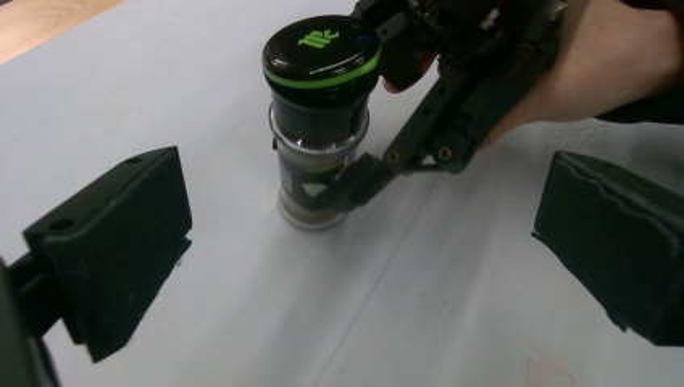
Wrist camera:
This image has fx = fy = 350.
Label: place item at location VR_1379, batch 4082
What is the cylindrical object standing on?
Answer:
A pale white surface
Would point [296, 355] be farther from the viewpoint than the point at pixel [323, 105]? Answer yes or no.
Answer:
Yes
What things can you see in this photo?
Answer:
A cylindrical container with a black top, black gripper parts, part of a person's hand, and a pale surface.
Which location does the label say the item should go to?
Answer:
VR_1379
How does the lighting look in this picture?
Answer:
The lighting is fairly dim and soft, with a shiny reflection on the black top and faint shadows on the surface.
